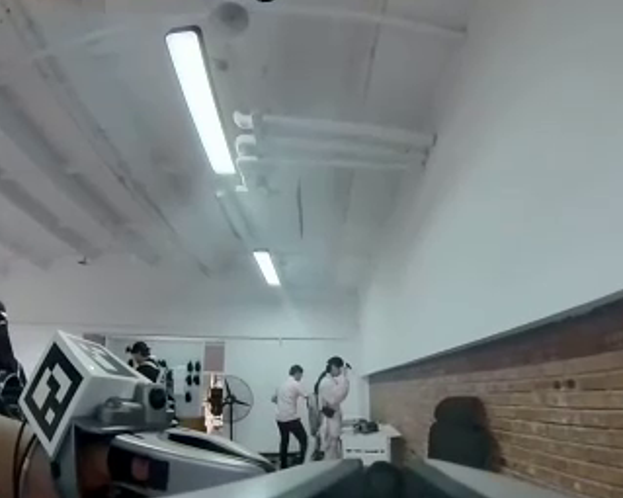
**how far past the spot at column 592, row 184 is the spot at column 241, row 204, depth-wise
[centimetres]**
approximately 230 cm

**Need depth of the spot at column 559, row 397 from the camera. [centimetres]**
approximately 70 cm

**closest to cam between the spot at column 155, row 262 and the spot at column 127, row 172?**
the spot at column 127, row 172

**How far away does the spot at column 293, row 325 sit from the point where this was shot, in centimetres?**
approximately 543 cm

